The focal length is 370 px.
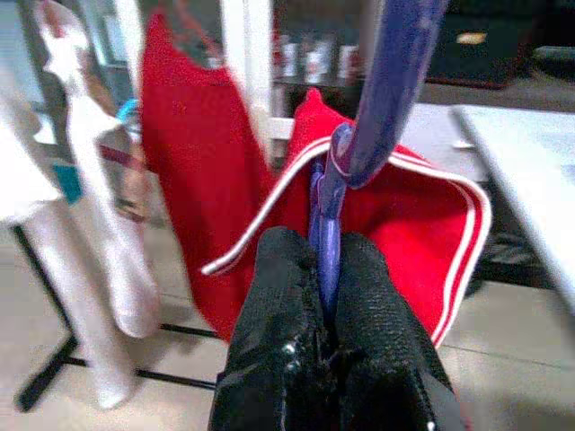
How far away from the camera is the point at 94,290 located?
0.75 metres

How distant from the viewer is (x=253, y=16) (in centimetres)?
100.3

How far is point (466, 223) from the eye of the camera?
4.72 inches

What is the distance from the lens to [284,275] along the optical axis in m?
0.07

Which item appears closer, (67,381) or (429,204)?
(429,204)

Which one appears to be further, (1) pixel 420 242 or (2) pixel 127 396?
(2) pixel 127 396

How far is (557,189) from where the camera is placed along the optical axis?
35.2 cm

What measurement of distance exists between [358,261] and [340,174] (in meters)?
0.02

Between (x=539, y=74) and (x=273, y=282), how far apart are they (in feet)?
4.42

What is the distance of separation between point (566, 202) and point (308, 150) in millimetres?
335

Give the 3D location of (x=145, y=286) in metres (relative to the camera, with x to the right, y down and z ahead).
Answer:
(-0.288, 0.154, 0.741)

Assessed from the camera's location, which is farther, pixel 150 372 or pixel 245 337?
pixel 150 372

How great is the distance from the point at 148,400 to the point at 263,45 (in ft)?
3.29

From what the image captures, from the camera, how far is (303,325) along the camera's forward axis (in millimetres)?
59

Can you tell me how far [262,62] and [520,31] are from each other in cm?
68.2

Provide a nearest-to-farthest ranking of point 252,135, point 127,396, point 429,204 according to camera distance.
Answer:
point 429,204 → point 252,135 → point 127,396

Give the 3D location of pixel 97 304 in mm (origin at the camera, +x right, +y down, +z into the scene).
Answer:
(-396, 196, 761)

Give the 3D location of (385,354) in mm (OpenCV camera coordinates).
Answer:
(15, 22, 56)

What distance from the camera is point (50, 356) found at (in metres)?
1.03

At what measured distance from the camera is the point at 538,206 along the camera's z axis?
0.33m

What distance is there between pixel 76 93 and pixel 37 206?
8.14 inches

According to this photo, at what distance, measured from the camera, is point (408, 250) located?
0.414 ft

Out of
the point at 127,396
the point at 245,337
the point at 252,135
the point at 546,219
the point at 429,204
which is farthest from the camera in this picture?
the point at 127,396
